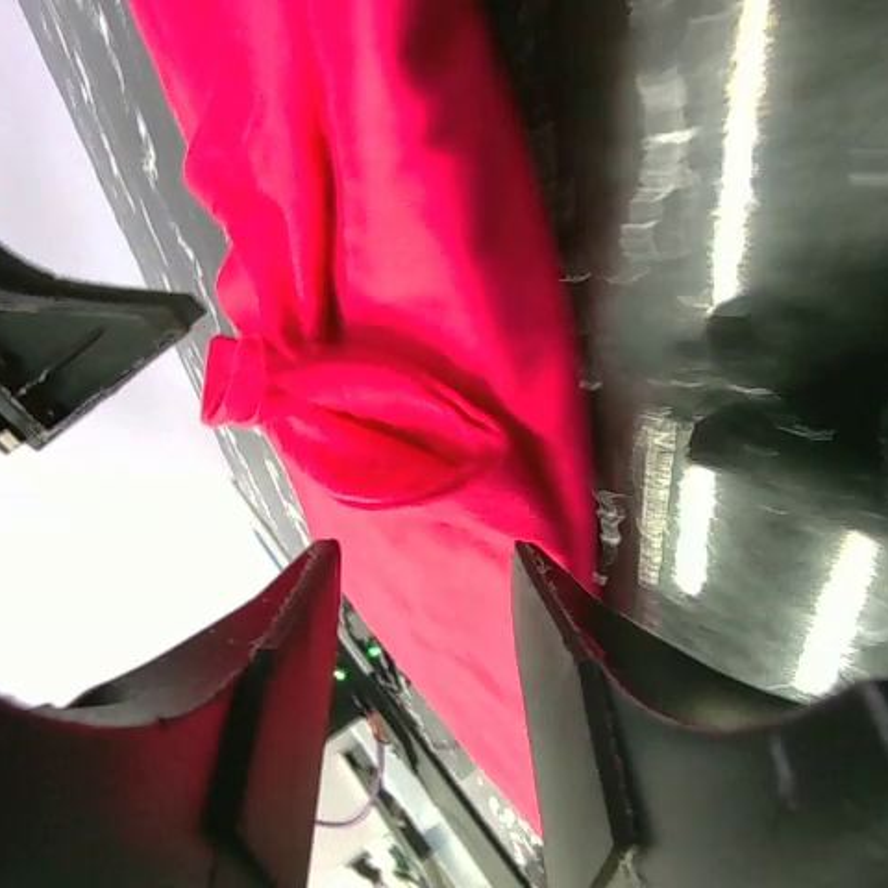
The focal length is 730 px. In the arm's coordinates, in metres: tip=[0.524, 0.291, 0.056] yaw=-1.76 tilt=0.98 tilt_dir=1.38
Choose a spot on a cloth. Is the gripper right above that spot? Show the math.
Cloth: at (402, 359)
Where the gripper would land: (501, 502)
Offset right in the image ~ -0.031 m
Offset up in the image ~ 0.019 m
Image right, in the arm's axes = (cos(yaw), sin(yaw)) = (cos(-1.76), sin(-1.76)) = (-0.188, -0.982)
Image up, in the arm's axes = (-sin(yaw), cos(yaw)) = (0.982, -0.188)
Move = offset right * image right + offset up * image up = -0.031 * (-0.188, -0.982) + 0.019 * (0.982, -0.188) = (0.024, 0.027) m
Target = tip + move = (0.524, 0.291) + (0.024, 0.027) = (0.548, 0.318) m
Distance to move = sqrt(0.024**2 + 0.027**2) = 0.036 m
Lined up (within 0.02 m)? 0.036 >= 0.02, so no
